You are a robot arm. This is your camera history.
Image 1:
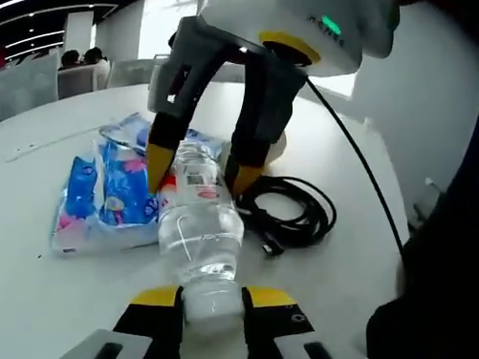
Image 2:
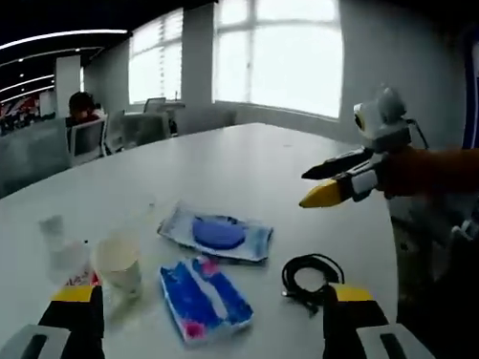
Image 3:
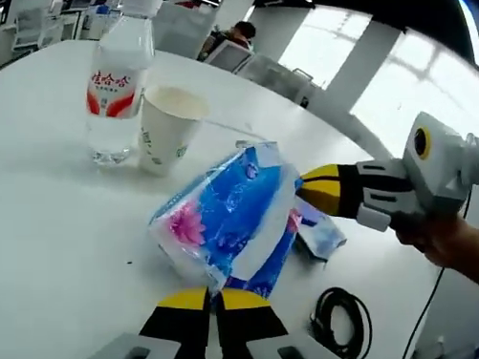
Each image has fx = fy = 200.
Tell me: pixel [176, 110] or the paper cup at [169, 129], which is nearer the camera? paper cup at [169, 129]
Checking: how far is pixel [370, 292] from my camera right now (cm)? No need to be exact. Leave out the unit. 23
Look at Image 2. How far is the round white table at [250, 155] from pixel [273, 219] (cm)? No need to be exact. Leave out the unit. 46
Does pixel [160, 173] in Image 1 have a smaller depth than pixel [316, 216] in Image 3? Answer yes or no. Yes
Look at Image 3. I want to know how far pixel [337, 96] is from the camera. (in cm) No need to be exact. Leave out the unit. 253
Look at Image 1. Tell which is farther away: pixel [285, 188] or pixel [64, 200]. pixel [285, 188]
